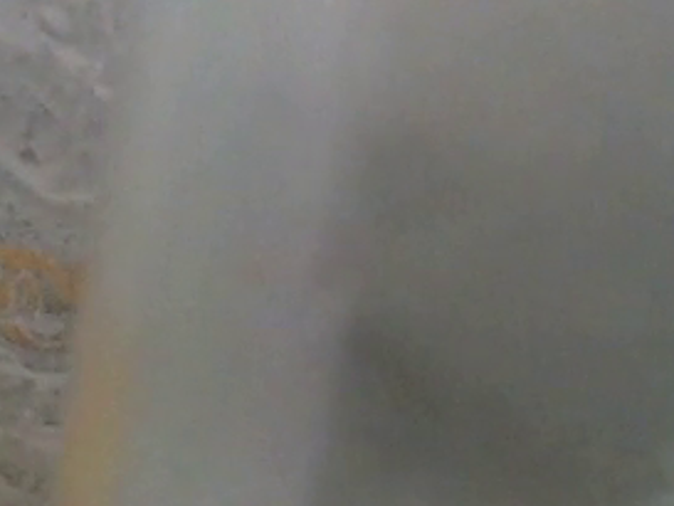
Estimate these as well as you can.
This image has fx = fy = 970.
Question: Tell me how far into the scene the surface at (601, 497) sits, measured from the camera. Answer in centimetres.
Answer: ~8.4 centimetres.

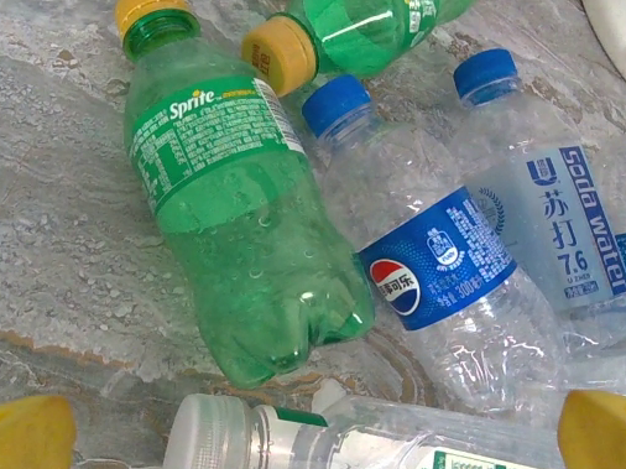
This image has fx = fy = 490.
Question: Tell me how far into the scene the surface at (166, 120) sits, measured from the camera. Answer in centimetres.
Answer: ~16.0 centimetres.

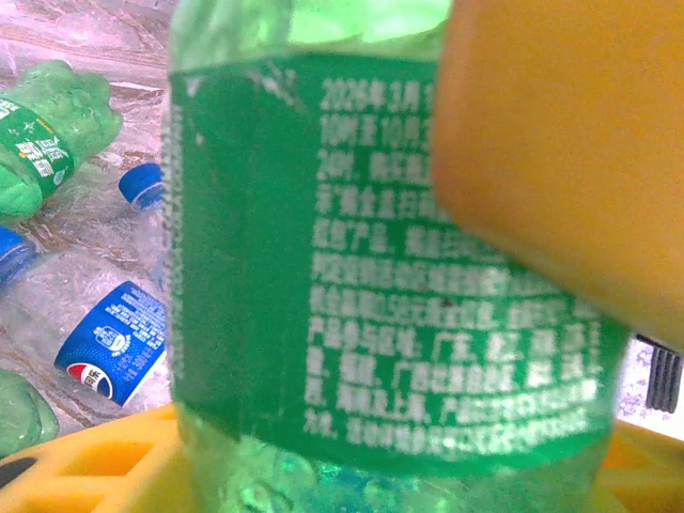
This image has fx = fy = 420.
Question: Tell me how far into the scene the surface at (249, 122) sits, measured from the camera. Answer in centimetres.
Answer: ~5.6 centimetres.

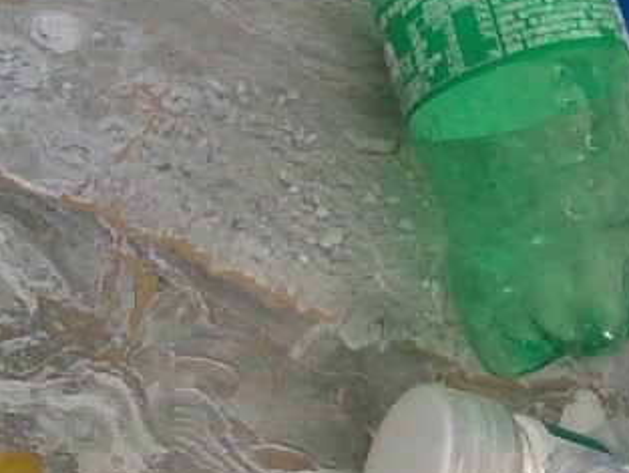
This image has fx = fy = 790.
Question: Tell me how far into the scene the surface at (59, 365) sits, measured from the camera. Answer in centimetres.
Answer: ~18.2 centimetres.

